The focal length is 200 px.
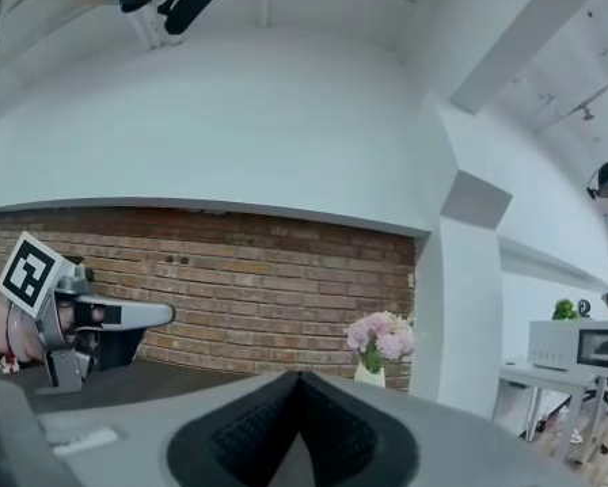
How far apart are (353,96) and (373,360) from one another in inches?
52.26

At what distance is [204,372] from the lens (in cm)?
66.5

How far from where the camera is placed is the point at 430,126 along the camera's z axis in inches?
35.50

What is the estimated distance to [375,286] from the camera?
0.903 meters

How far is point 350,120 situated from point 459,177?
609mm

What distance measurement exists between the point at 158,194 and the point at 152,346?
2.152ft

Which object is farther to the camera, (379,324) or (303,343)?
(303,343)

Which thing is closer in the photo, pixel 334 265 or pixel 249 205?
pixel 249 205

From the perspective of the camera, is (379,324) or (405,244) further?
(405,244)

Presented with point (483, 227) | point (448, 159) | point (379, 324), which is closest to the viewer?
point (379, 324)

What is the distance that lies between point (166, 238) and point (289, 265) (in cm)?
58.6

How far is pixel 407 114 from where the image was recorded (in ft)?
3.644

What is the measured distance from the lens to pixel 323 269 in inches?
35.23

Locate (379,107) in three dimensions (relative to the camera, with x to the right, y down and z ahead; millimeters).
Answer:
(442, -812, 1083)

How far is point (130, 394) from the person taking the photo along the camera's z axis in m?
0.374

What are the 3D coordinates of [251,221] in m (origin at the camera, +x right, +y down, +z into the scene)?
(-0.236, -0.101, 0.914)

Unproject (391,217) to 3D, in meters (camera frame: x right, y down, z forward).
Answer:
(0.382, -0.117, 0.862)

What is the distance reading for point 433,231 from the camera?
0.853m

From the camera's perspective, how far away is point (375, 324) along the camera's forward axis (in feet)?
1.190

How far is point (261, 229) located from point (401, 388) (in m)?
0.996

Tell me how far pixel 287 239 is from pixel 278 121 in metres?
0.586

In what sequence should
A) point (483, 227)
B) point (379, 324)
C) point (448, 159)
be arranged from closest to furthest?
point (379, 324)
point (448, 159)
point (483, 227)

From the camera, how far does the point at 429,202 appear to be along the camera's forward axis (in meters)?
0.902
